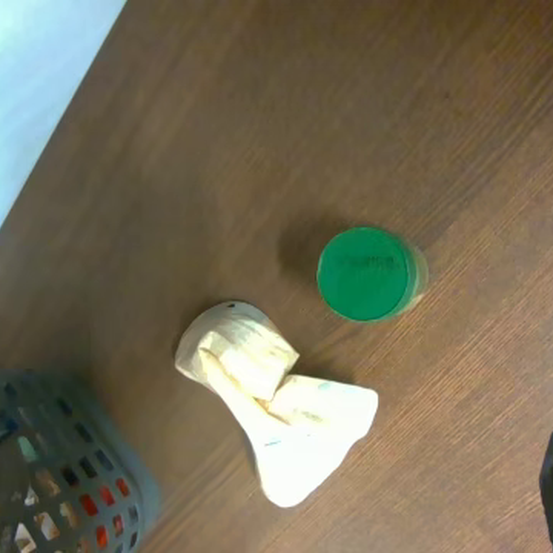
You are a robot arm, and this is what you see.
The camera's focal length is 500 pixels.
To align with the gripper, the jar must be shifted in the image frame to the left.
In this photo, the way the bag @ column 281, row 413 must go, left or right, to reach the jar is right.
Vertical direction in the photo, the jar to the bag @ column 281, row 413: down.
